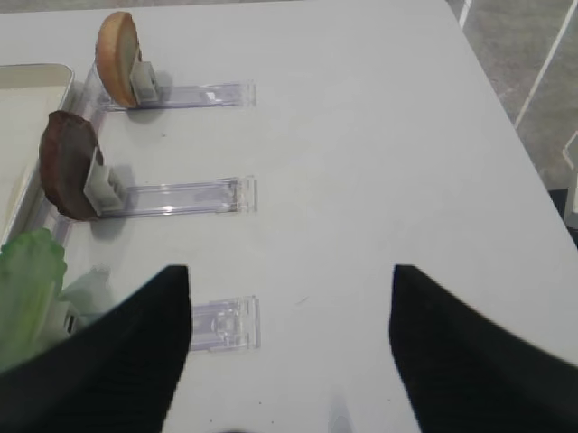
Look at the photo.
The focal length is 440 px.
Forward gap along the approach axis between gripper tips and the lettuce at pixel (x=32, y=285)? I need it in centimetres.
about 14.3cm
Does aligning the hand with the lettuce at pixel (x=32, y=285) involve moving right?
nope
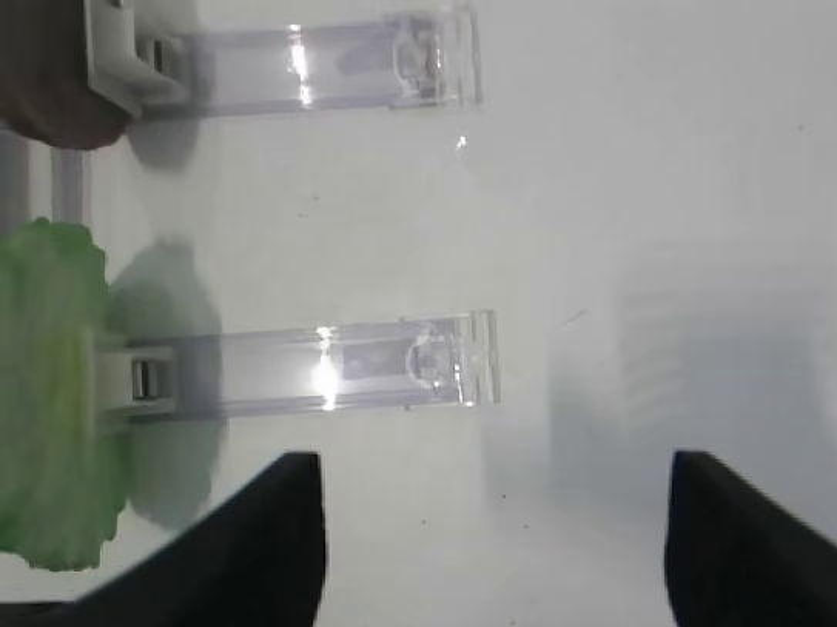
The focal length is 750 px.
Forward gap along the approach axis between gripper tips and the lettuce leaf at pixel (x=54, y=387)? I need it in centimetres.
about 12.1cm
Does aligning the hand with the lettuce leaf at pixel (x=54, y=387) involve moving right?
nope
